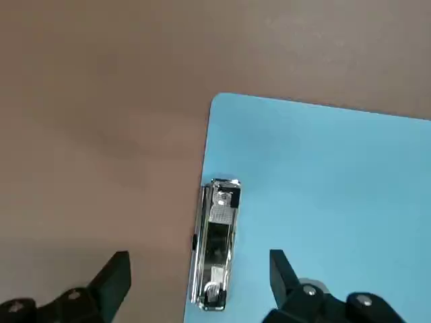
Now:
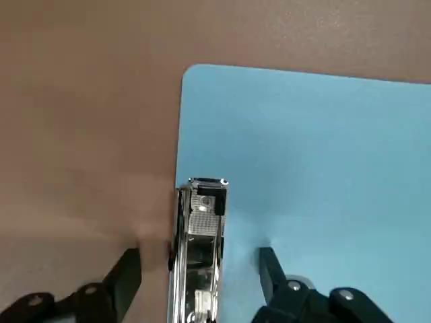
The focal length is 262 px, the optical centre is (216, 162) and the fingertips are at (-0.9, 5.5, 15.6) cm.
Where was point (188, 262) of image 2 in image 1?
[207, 244]
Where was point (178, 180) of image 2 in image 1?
[203, 181]
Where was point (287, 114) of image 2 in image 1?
[296, 135]
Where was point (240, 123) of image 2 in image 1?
[256, 140]
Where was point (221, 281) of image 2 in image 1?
[232, 261]
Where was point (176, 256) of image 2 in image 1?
[199, 238]
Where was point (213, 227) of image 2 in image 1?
[228, 217]
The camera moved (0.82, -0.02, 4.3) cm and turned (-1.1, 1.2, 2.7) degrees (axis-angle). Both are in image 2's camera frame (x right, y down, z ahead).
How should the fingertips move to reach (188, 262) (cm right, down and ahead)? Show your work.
In image 1: (207, 244)
Lens distortion: small
Corrected for the turn = (207, 244) rotated by (1.1, -1.2, -2.7) degrees = (205, 239)
Shift in y = 239 - 262 = -23 px
Pixels from centre = 239 - 162 = 77 px
Depth = (focal length · move down - pixels from centre · move ahead) / shift = (262 · (-0.02) - 77 · 4.3) / (-23) = (-5.24 - 331.1) / (-23) = -336.34 / (-23) = 14.6 cm
Right of the camera = (x - centre x) · depth / focal length = (188 - 216) · 14.6 / 262 = -1.6 cm
Down from the camera = (y - centre y) · depth / focal length = (262 - 162) · 14.6 / 262 = 5.6 cm
Offset = (right, down, depth) - fingertips = (-1.6, 5.6, 14.6) - (-0.9, 5.5, 15.6) = (-0.7, 0.1, -1.0) cm
Between the fingers? yes
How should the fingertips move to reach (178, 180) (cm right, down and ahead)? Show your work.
In image 1: (203, 181)
Lens distortion: small
Corrected for the turn = (203, 181) rotated by (1.1, -1.2, -2.7) degrees = (198, 177)
Shift in x = 198 - 178 = 20 px
Pixels from centre = 198 - 216 = -18 px
Depth = (focal length · move right - pixels from centre · move ahead) / shift = (262 · 0.82 - (-18) · 4.3) / 20 = (214.84 - (-77.4)) / 20 = 292.24 / 20 = 14.6 cm
Right of the camera = (x - centre x) · depth / focal length = (178 - 216) · 14.6 / 262 = -2.1 cm
Down from the camera = (y - centre y) · depth / focal length = (180 - 162) · 14.6 / 262 = 1.0 cm
Offset = (right, down, depth) - fingertips = (-2.1, 1.0, 14.6) - (-0.9, 5.5, 15.6) = (-1.2, -4.5, -1.0) cm
Between the fingers? no
